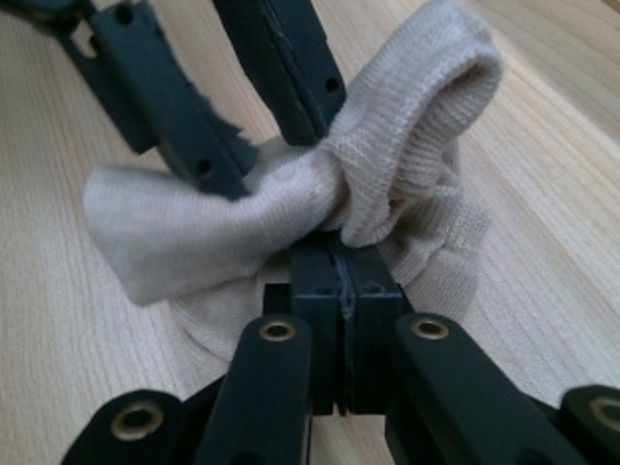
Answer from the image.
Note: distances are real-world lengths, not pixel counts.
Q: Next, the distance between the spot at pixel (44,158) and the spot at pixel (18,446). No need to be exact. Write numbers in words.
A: ninety-two millimetres
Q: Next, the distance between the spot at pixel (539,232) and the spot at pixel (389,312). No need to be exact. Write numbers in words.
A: eighty-two millimetres
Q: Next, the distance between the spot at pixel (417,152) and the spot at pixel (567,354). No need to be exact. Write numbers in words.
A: seventy-one millimetres
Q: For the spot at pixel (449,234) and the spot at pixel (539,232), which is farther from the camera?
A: the spot at pixel (539,232)
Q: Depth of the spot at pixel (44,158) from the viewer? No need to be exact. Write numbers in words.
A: one hundred forty-seven millimetres
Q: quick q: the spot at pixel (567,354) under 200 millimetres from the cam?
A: yes
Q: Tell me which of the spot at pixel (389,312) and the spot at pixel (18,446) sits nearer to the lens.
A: the spot at pixel (389,312)
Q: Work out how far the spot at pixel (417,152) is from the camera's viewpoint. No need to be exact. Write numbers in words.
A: seventy-five millimetres
